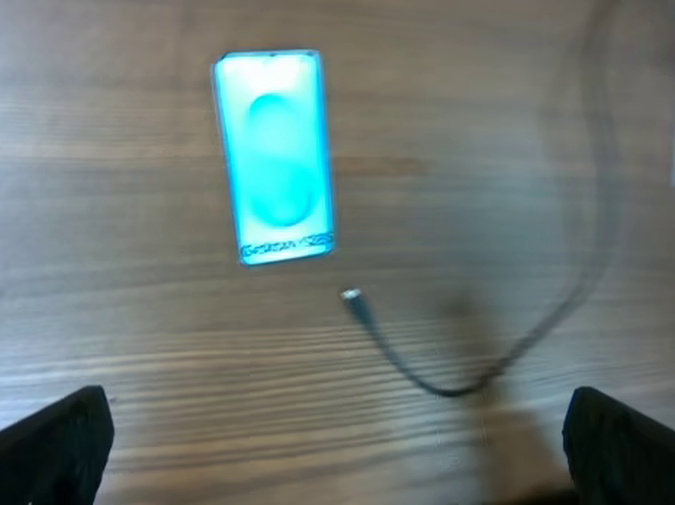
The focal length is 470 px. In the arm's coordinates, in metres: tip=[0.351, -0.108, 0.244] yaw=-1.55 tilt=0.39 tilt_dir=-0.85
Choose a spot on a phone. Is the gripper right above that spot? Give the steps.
Phone: at (270, 100)
Spot straight below the gripper: (234, 220)
Error right in the image ≈ 0.027 m
Error up in the image ≈ 0.082 m
Image right, in the arm's axes = (cos(yaw), sin(yaw)) = (cos(-1.55), sin(-1.55)) = (0.021, -1.000)
Image up, in the arm's axes = (-sin(yaw), cos(yaw)) = (1.000, 0.021)
Move = error right * image right + error up * image up = 0.027 * (0.021, -1.000) + 0.082 * (1.000, 0.021) = (0.083, -0.025) m
New position = tip + move = (0.351, -0.108) + (0.083, -0.025) = (0.434, -0.133) m
Length of the move = sqrt(0.083^2 + (-0.025)^2) = 0.087 m
Lined up (within 0.02 m)? 0.087 >= 0.02, so no
